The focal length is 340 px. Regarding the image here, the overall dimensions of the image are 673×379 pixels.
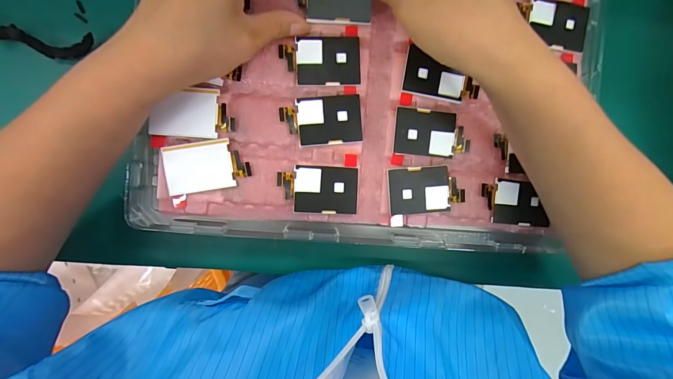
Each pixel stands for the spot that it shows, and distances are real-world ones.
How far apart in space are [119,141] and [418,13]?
19.1 cm

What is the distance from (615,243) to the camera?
0.20 meters

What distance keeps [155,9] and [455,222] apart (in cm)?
23.8

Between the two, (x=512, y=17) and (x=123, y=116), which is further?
(x=123, y=116)

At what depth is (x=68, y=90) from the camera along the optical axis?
18.3 centimetres

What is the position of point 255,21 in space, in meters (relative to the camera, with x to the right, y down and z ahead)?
(-0.051, -0.106, 0.212)

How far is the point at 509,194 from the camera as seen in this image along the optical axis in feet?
0.85

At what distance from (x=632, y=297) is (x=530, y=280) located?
0.409 ft

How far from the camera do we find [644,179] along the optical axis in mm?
187

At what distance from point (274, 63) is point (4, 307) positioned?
21.4 cm

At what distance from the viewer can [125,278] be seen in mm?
749

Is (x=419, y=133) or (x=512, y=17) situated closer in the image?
(x=512, y=17)

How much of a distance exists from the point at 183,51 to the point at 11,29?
6.79 inches

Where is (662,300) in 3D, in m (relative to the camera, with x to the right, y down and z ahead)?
(0.181, 0.061, 0.183)

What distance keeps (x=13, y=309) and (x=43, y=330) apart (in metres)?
0.03

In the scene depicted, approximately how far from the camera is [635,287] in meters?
0.20

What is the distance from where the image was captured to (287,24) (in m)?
0.23

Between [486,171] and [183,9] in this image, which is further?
[486,171]

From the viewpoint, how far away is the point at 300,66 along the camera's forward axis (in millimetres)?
240

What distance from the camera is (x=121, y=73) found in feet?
0.59

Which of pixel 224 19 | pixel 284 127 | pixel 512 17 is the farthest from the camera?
pixel 284 127

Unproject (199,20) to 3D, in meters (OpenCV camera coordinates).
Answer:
(-0.073, -0.090, 0.179)

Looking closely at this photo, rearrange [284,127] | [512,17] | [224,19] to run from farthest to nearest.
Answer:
[284,127]
[224,19]
[512,17]
